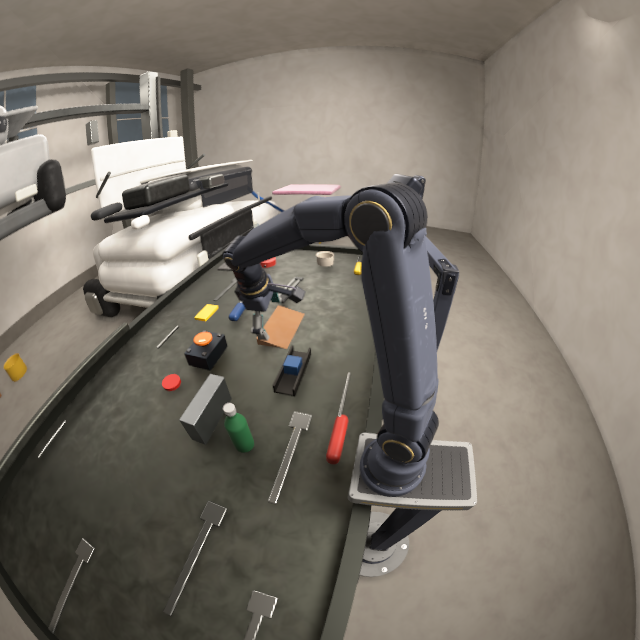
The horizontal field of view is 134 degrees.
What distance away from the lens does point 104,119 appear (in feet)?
9.915

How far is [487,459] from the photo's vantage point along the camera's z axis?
134.8cm

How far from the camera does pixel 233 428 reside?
1.910 feet

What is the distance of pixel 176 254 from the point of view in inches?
84.52

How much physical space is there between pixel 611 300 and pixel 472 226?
4.594m

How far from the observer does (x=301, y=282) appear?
144.1 centimetres

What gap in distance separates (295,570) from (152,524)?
1.179 ft

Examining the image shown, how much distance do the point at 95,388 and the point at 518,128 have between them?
5.485 meters

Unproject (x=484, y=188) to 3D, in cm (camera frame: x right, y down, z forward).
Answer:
(342.3, -273.6, 450.6)

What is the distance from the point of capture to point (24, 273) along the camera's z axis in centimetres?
241.0

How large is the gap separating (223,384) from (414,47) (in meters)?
6.772

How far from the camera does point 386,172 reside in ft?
17.309

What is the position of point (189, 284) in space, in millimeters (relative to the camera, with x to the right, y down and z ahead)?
(-754, -205, 1447)

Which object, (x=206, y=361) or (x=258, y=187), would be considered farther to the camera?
(x=258, y=187)

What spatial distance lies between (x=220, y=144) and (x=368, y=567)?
25.512 feet

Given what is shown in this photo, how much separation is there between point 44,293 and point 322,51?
716.9 cm

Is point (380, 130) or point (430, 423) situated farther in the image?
point (380, 130)

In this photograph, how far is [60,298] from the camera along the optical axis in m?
3.131

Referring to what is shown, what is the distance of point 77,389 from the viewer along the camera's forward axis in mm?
747

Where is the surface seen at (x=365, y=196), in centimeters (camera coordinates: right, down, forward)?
(4.2, -11.4, 23.2)

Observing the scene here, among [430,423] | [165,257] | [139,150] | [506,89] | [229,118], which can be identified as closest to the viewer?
[430,423]

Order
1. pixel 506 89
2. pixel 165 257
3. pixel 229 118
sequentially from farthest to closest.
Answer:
pixel 229 118, pixel 506 89, pixel 165 257
